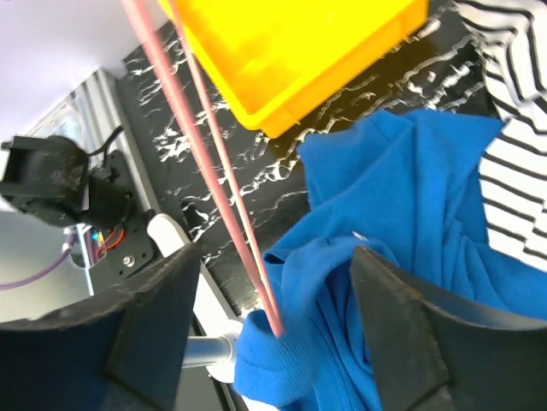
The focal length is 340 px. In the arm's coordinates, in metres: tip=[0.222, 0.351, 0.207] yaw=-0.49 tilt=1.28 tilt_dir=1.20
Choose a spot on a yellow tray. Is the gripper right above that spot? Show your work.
Yellow tray: pixel (300, 51)
Where the gripper would land: (336, 290)
Gap right in the image ≈ -0.035 m
Gap up in the image ≈ 0.311 m
Image right, in the arm's axes = (cos(yaw), sin(yaw)) = (cos(-0.49), sin(-0.49)) = (0.882, -0.471)
Image up, in the arm's axes = (-sin(yaw), cos(yaw)) = (0.471, 0.882)
Move = gap right × image right + gap up × image up = -0.035 × (0.882, -0.471) + 0.311 × (0.471, 0.882) = (0.116, 0.291) m
Goal = tip + move = (0.222, 0.351) + (0.116, 0.291) = (0.338, 0.642) m
Distance to move = √(0.116² + 0.291²) = 0.313 m
Lined up (within 0.02 m)? 0.313 ≥ 0.02, so no
